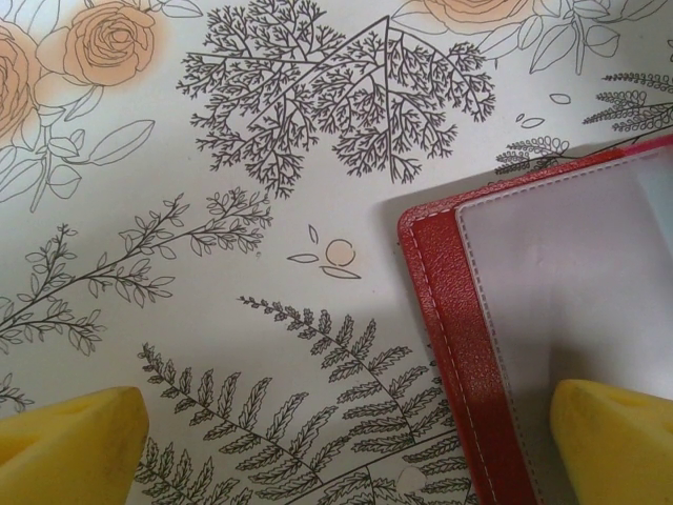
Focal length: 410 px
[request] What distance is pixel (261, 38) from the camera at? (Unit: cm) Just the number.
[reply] 11.5
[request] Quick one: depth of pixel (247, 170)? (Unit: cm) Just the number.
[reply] 11.0
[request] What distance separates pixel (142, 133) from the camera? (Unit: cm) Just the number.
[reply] 11.3
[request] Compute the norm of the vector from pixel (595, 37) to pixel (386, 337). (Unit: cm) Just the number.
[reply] 9.9
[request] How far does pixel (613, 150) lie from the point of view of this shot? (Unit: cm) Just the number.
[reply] 10.4
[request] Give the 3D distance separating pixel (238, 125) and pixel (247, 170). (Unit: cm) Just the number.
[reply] 1.3
